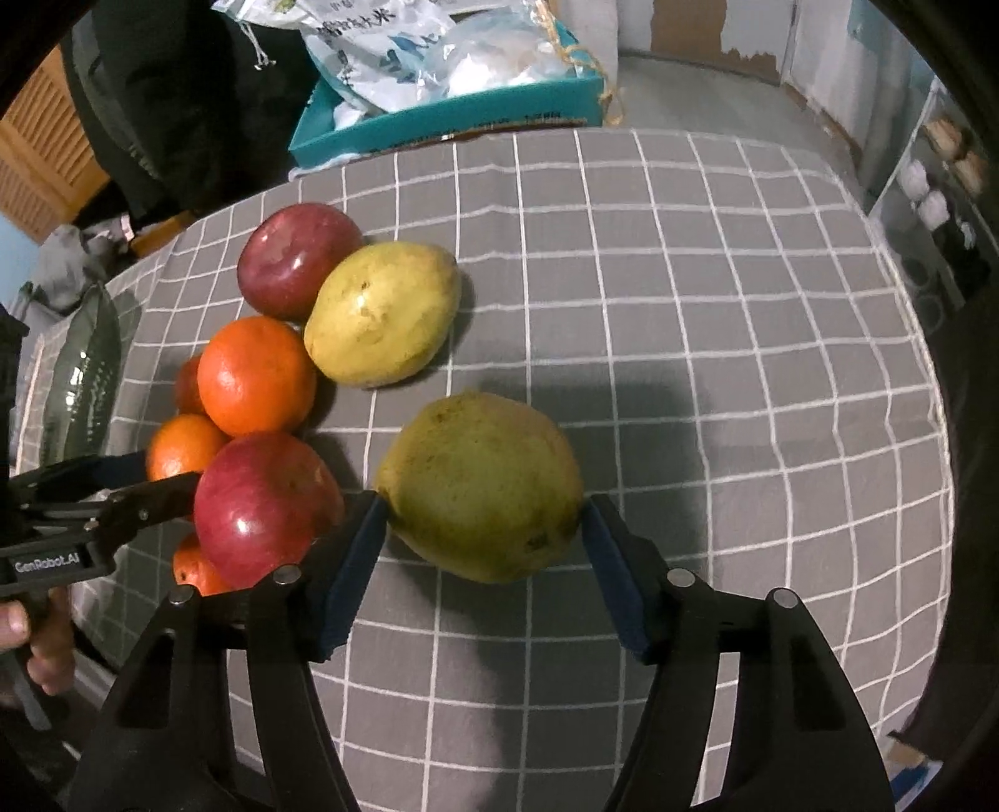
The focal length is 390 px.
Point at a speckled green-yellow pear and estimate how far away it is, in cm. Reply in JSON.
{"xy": [480, 480], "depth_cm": 9.8}
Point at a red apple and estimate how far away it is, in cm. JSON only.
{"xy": [268, 495], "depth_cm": 12.4}
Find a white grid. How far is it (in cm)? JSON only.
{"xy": [501, 165], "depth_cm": 20.8}
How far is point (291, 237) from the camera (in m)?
0.163
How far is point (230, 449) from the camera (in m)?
0.133
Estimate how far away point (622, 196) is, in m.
0.196
